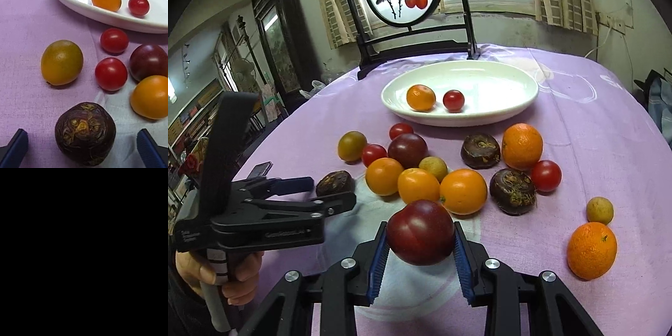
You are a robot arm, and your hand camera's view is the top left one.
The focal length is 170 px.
<question>The greenish orange at (x=62, y=62) width, in inches? Reply in plain English.</question>
<answer>Just about 1.5 inches.</answer>
<question>The cherry tomato at (x=139, y=5) is how far from the white oval dish at (x=165, y=26), in inches? Reply in plain English.</question>
<answer>It comes to 2.4 inches.</answer>
